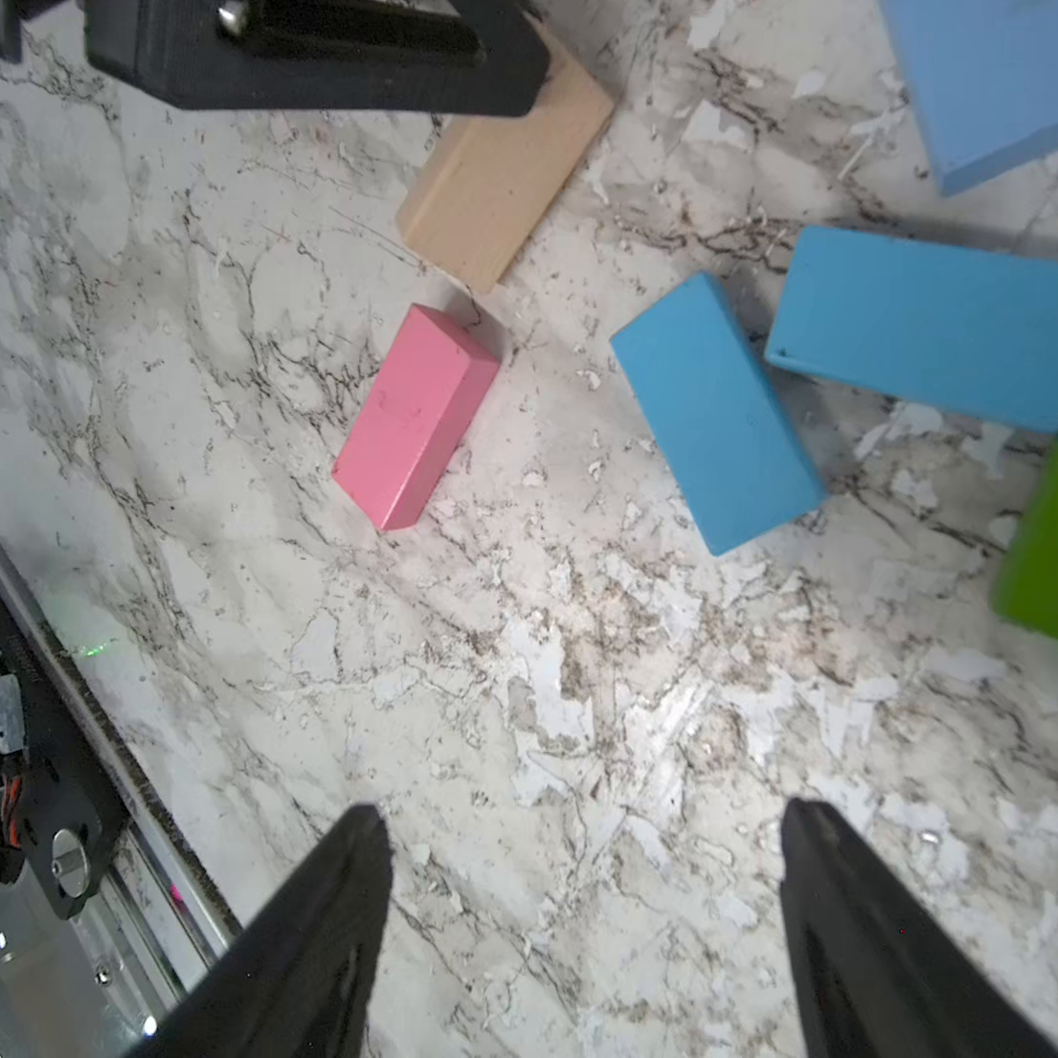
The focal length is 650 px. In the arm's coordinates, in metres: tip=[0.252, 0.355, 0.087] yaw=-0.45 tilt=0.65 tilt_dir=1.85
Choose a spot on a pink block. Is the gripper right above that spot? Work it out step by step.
Pink block: pixel (418, 416)
Where the gripper would land: (715, 690)
Offset right in the image ≈ -0.085 m
Offset up in the image ≈ 0.069 m
Image right, in the arm's axes = (cos(yaw), sin(yaw)) = (cos(-0.45), sin(-0.45)) = (0.900, -0.435)
Image up, in the arm's axes = (-sin(yaw), cos(yaw)) = (0.435, 0.900)
Move = offset right × image right + offset up × image up = -0.085 × (0.900, -0.435) + 0.069 × (0.435, 0.900) = (-0.046, 0.099) m
New position = tip + move = (0.252, 0.355) + (-0.046, 0.099) = (0.206, 0.454) m
Distance to move = √((-0.046)² + 0.099²) = 0.109 m
Lined up (within 0.02 m)? 0.109 ≥ 0.02, so no
